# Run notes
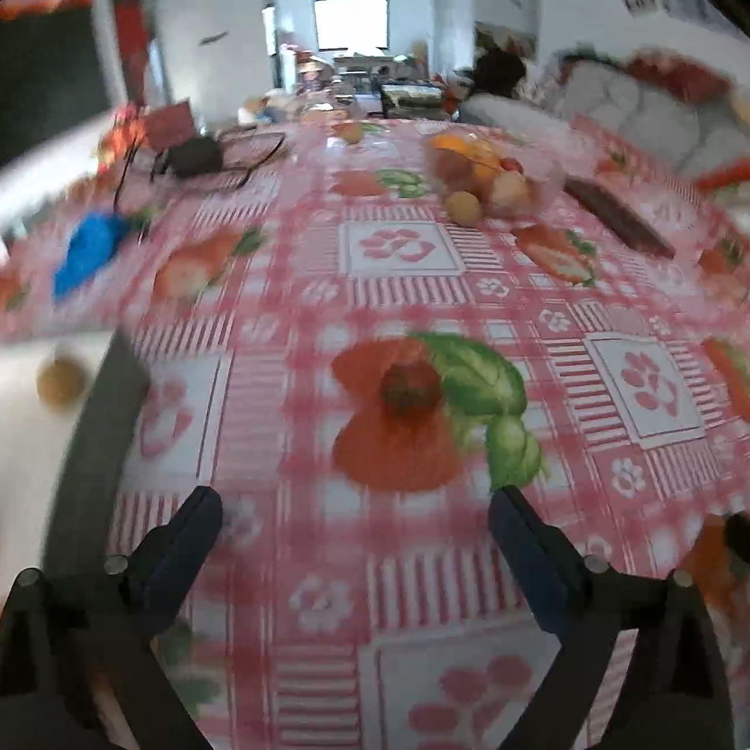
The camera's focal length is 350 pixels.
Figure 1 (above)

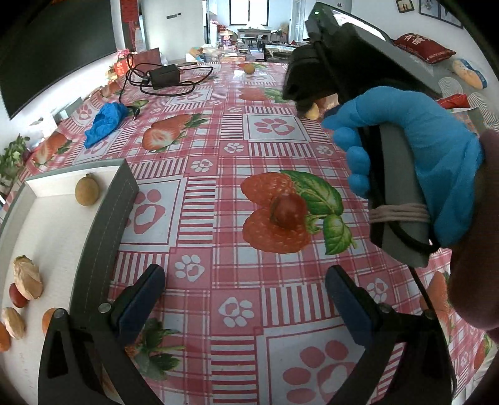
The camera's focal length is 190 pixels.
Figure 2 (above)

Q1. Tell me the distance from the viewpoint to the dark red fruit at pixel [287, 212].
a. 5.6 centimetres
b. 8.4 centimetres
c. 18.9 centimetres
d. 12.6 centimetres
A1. d

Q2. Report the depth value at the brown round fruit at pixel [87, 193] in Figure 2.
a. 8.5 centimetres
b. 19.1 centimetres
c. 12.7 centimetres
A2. c

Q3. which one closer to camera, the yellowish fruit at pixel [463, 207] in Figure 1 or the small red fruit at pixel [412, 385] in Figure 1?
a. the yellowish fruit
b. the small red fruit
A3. b

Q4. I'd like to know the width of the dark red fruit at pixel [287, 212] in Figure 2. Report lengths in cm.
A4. 2.7 centimetres

